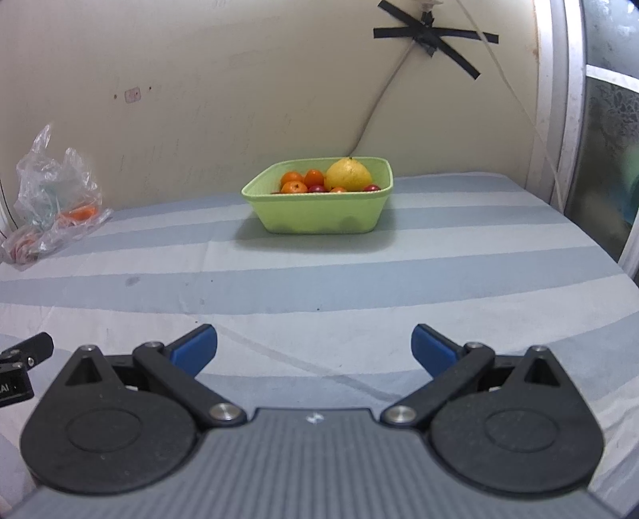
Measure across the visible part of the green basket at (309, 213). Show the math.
Physical size ≈ 16.1 cm
Edges: (244, 196), (389, 194)
Apparent size = √((389 − 244)² + (196 − 194)²) = 145 px
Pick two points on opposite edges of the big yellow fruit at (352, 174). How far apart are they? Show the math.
Physical size ≈ 6.0 cm
Edges: (326, 174), (370, 174)
Apparent size = 370 − 326 = 44 px
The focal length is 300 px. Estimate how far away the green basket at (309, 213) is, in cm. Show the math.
Distance = focal length × physical size ÷ apparent size = 300 × 16.1 ÷ 145 = 33.3 cm
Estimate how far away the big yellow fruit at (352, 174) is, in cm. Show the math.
Distance = focal length × physical size ÷ apparent size = 300 × 6.0 ÷ 44 = 40.9 cm
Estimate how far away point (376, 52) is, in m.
0.395
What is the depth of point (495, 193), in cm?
42.0
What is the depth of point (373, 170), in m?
0.437
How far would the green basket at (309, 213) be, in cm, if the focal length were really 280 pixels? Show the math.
Distance = focal length × physical size ÷ apparent size = 280 × 16.1 ÷ 145 = 31.1 cm
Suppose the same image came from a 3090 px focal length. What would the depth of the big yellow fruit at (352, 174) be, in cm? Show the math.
Distance = focal length × physical size ÷ apparent size = 3090 × 6.0 ÷ 44 = 421.4 cm
